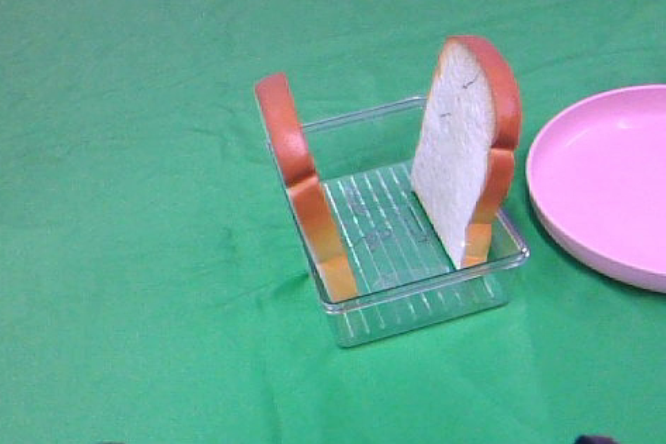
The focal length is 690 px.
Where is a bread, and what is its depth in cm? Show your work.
Location: (461, 175)
Edges: (445, 248), (491, 44)
Apparent span = √((491 − 445)² + (248 − 44)²) = 209 px
True span ≈ 13.9 cm
Distance from the camera = focal length × true span / apparent span = 690 × 13.9 / 209 = 45.9 cm
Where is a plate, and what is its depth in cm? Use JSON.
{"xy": [665, 185], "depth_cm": 51.7}
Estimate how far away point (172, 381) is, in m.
0.449
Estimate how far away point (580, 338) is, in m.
0.441
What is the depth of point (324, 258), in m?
0.439
